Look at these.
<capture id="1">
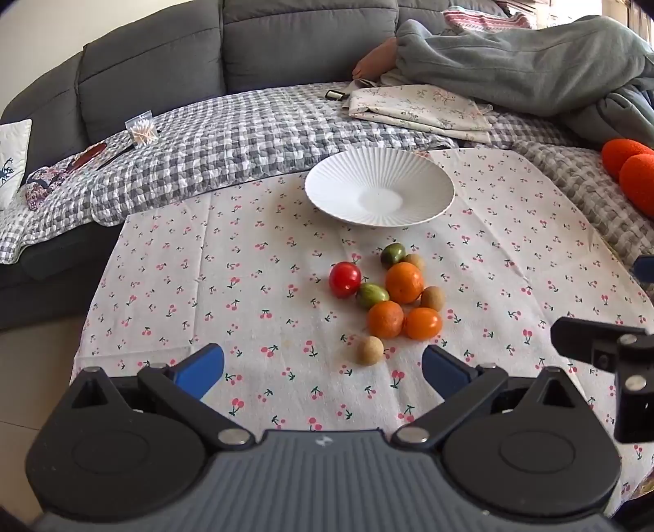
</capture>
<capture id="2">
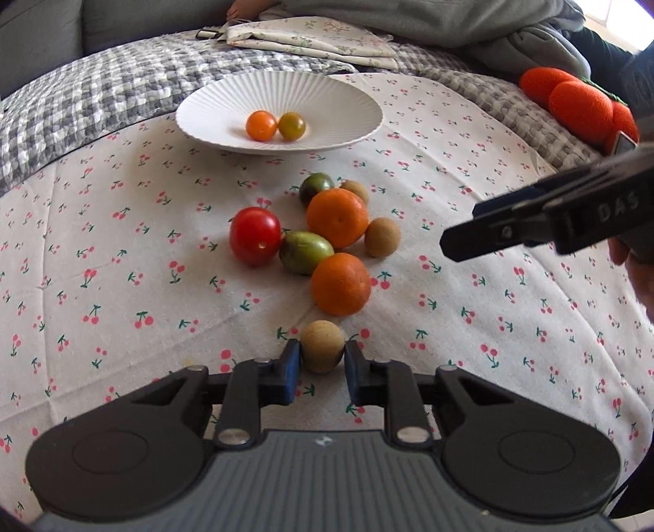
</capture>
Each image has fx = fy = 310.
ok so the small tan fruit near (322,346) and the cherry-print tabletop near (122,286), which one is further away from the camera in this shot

cherry-print tabletop

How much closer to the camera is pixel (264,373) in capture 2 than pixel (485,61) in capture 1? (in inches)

16

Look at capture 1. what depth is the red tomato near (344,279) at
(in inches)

13

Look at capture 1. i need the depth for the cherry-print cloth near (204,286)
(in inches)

14

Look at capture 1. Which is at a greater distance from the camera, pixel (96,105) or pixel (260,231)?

pixel (96,105)

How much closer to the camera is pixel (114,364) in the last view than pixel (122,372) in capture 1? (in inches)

6

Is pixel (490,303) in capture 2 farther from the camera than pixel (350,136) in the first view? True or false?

False

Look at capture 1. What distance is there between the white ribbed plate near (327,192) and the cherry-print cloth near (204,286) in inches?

9

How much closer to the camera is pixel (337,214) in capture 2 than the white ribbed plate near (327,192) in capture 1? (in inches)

9

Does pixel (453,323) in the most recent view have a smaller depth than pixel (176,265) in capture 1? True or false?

True

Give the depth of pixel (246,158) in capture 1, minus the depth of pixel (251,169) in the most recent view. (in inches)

10

